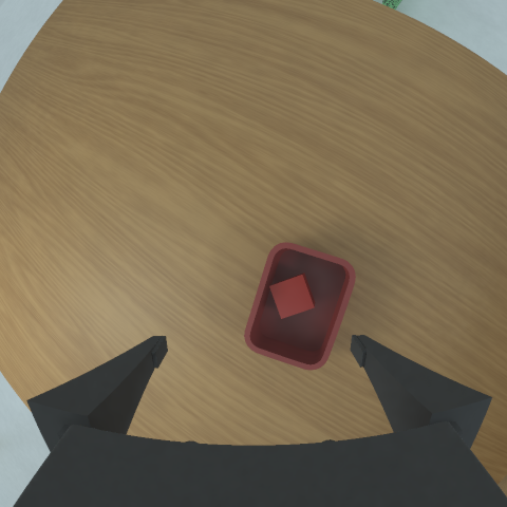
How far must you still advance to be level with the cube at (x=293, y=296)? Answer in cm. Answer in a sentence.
Only counting the approach direction, the cube at (x=293, y=296) is forward of the fingertip plane by 17.5 centimetres.
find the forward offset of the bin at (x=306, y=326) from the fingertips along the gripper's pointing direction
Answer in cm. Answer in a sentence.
The along-axis distance from the fingertips to the bin at (x=306, y=326) works out to 20.1 centimetres.
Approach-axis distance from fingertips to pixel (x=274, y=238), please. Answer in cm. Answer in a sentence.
In the pointing direction, the distance still to close between the jaws and pixel (x=274, y=238) is 23.4 centimetres.
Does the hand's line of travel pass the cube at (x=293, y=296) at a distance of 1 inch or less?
No.
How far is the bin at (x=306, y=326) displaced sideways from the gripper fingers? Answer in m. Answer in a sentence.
The left/right gap between the gripper fingers and the bin at (x=306, y=326) measures 0.058 metres to the right.
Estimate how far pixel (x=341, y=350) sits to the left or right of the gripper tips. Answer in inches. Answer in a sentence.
The left-right offset of pixel (x=341, y=350) with respect to the end effector is 4.0 inches to the right.
